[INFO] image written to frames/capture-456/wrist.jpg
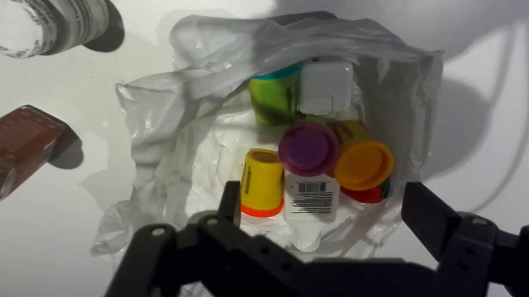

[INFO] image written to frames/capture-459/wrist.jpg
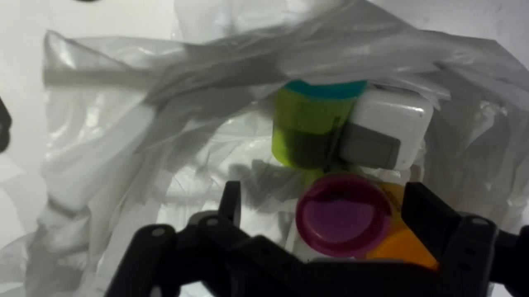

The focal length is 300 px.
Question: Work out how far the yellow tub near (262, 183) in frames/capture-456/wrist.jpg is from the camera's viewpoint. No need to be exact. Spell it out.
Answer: twenty-nine centimetres

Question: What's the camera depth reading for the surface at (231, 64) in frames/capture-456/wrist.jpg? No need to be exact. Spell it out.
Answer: nineteen centimetres

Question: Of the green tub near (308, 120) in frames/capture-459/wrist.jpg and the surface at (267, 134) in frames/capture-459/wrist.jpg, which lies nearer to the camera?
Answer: the green tub near (308, 120) in frames/capture-459/wrist.jpg

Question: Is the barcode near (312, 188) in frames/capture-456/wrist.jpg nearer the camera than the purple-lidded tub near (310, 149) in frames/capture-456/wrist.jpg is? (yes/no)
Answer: no

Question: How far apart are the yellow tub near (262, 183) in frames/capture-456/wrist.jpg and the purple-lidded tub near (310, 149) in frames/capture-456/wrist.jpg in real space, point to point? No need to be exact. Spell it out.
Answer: six centimetres

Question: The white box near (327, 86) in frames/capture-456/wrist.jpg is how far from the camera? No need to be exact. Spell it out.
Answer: twenty-five centimetres

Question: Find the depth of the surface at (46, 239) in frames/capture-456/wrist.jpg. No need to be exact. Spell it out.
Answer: thirty-eight centimetres

